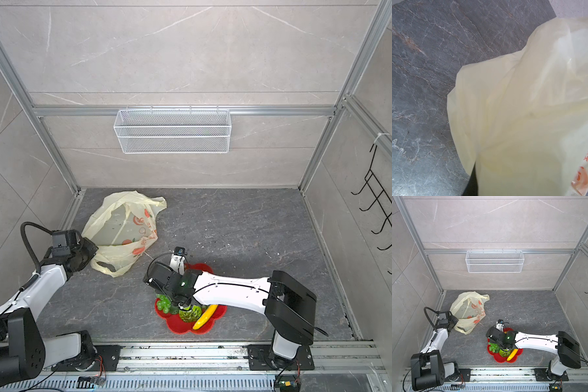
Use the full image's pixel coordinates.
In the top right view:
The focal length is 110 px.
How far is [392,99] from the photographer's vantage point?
0.441 feet

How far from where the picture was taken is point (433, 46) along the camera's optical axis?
0.16 meters

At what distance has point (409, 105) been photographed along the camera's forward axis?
143mm

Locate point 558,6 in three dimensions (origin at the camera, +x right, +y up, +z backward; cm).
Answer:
(21.4, 26.6, -33.8)

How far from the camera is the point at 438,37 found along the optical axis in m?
0.17

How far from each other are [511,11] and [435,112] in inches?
10.15

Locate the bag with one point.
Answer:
(533,101)

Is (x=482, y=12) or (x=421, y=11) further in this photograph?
(x=482, y=12)

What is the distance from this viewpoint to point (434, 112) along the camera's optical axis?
15.8 cm

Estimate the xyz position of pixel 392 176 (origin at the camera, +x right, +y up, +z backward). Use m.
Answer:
(-0.118, -0.088, -0.132)

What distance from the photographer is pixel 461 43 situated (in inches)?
7.21

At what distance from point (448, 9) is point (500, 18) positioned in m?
0.11

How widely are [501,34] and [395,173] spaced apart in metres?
0.27

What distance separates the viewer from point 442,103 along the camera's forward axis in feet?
0.54

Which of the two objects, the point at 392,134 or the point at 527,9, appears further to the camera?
the point at 527,9

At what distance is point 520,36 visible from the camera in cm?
25.5

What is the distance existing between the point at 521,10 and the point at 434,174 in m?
0.35

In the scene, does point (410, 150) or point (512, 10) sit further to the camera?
point (512, 10)
